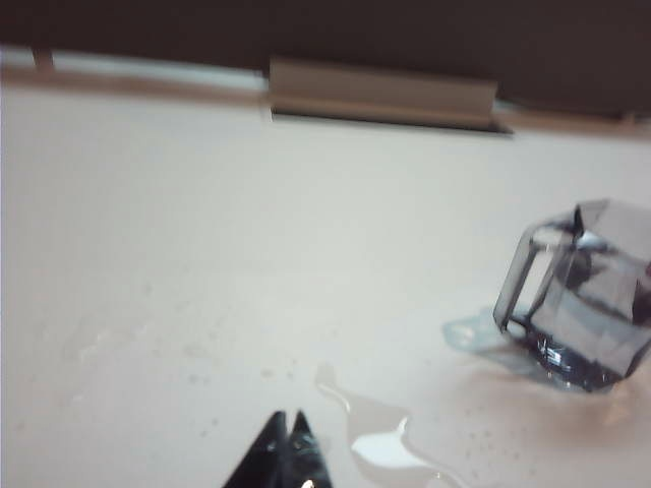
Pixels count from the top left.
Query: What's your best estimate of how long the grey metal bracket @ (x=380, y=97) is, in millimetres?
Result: About 375 millimetres.
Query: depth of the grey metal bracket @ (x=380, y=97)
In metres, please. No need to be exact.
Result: It's about 0.73 metres away.
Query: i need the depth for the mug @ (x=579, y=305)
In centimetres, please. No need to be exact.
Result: 27 centimetres.
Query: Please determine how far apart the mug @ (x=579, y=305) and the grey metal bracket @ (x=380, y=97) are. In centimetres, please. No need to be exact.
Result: Best guess: 54 centimetres.
